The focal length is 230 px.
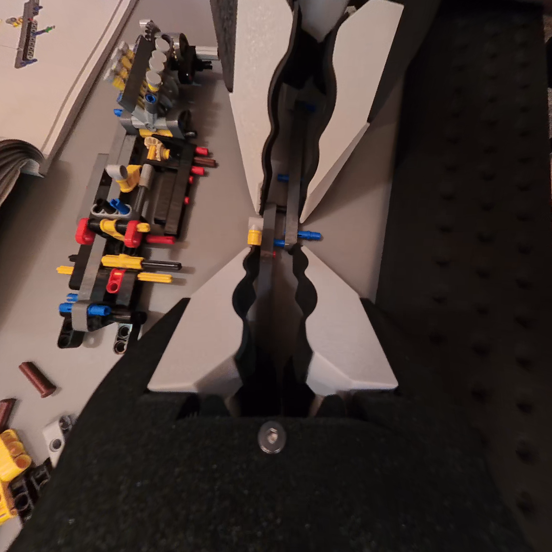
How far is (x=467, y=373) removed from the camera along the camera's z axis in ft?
0.390

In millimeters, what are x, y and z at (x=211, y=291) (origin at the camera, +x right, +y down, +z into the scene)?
(-27, 7, 99)

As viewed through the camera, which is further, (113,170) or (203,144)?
(203,144)

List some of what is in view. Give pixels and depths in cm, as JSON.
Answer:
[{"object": "grey beam", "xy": [266, 254], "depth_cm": 14.7}, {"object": "table", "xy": [215, 227], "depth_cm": 15.6}, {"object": "brown pin", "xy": [37, 379], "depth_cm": 12.7}, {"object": "yellow-and-grey connector", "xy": [254, 234], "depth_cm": 13.0}, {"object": "partly built model", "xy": [125, 227], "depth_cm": 12.7}]

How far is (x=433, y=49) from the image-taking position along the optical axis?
0.174 meters

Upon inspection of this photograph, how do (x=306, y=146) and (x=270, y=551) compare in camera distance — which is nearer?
(x=270, y=551)

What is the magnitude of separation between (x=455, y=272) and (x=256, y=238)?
0.114 m

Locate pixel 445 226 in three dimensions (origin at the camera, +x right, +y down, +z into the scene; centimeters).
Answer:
(10.1, -2.9, 13.8)

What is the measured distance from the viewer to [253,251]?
128 millimetres

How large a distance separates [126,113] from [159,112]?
0.024 m

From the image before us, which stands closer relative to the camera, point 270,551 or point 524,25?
point 270,551

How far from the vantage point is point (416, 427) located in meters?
0.055

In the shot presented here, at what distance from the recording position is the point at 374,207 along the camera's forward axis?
16.3cm

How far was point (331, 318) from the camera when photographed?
86mm

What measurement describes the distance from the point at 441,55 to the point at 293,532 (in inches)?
10.68

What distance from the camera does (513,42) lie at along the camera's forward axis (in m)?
0.176

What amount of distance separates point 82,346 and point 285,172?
17.0 centimetres

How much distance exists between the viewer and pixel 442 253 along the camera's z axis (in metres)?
0.134
